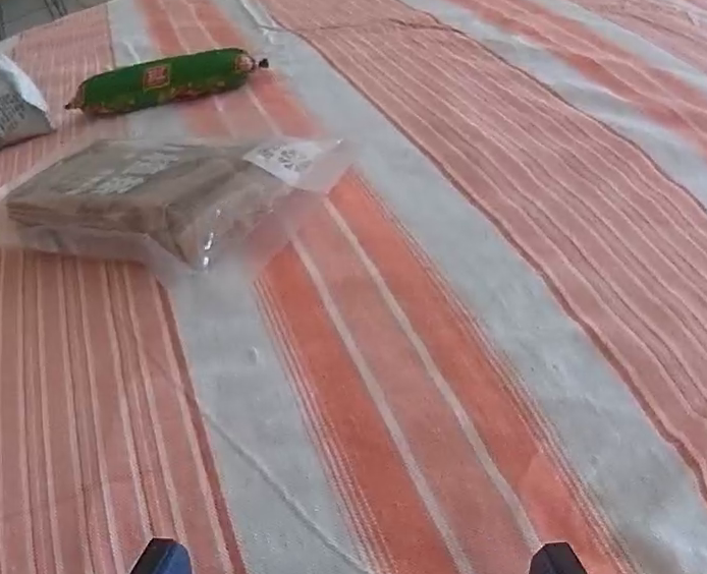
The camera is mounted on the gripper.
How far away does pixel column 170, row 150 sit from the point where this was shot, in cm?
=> The depth is 23.1 cm.
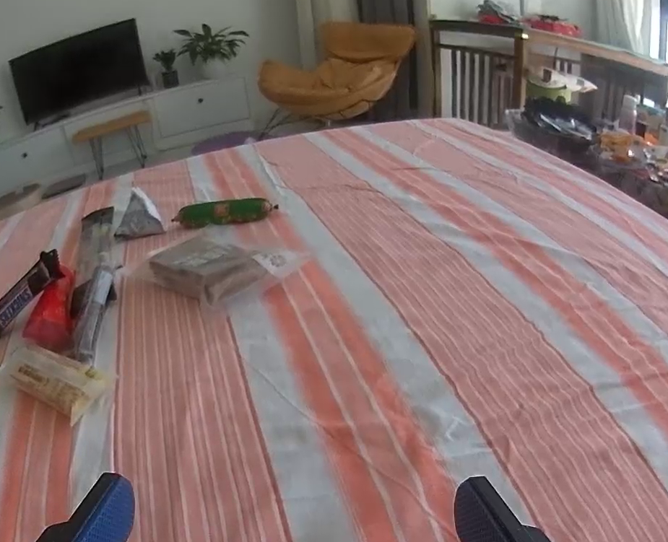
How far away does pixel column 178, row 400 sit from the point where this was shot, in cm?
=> The depth is 24.2 cm.
